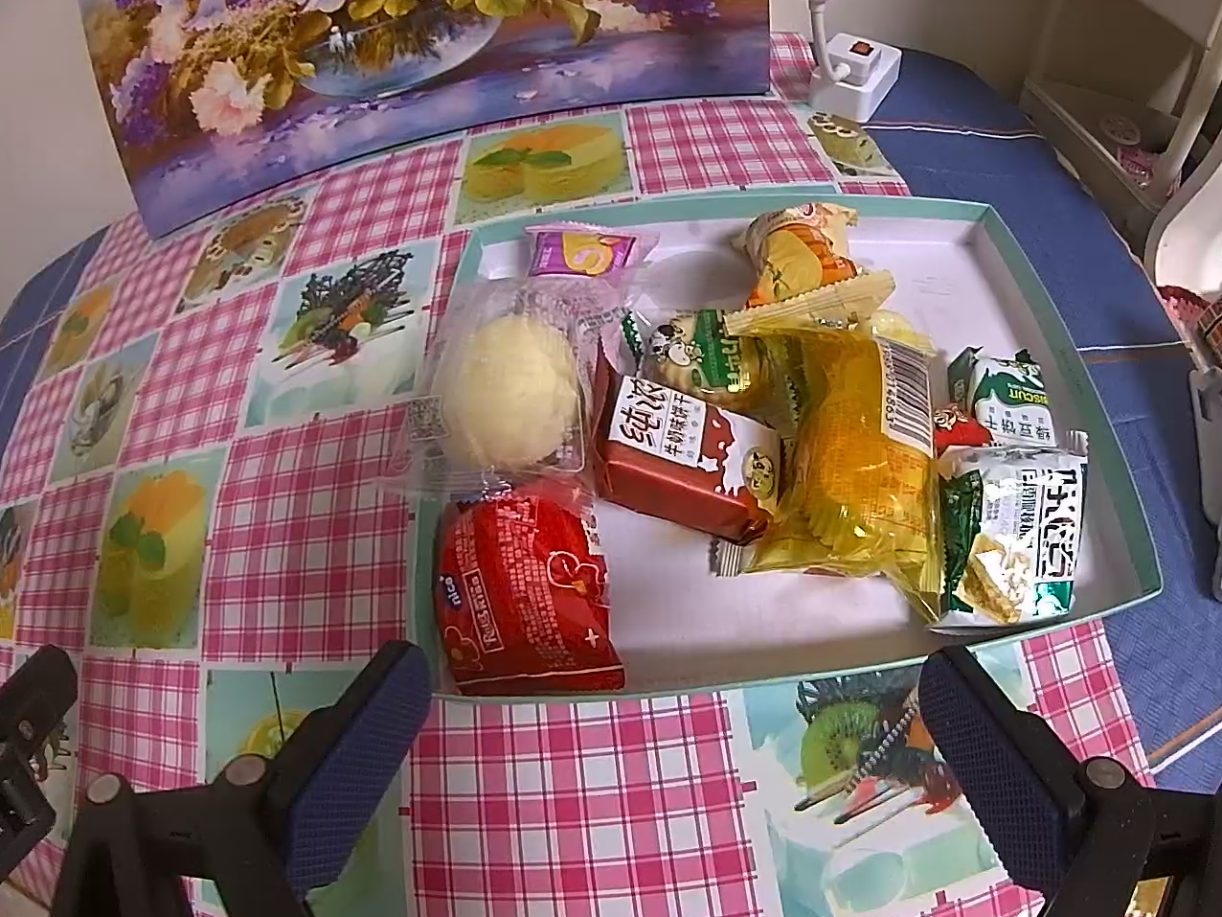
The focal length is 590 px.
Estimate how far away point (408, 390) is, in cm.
27.0
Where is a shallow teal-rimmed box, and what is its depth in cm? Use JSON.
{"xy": [1053, 334], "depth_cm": 24.6}
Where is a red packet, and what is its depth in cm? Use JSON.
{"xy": [522, 593], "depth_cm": 18.0}
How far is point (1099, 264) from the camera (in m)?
0.302
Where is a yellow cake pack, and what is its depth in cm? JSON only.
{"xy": [862, 478], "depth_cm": 17.2}
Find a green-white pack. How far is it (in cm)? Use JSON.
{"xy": [1020, 536], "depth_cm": 18.3}
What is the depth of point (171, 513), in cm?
24.3
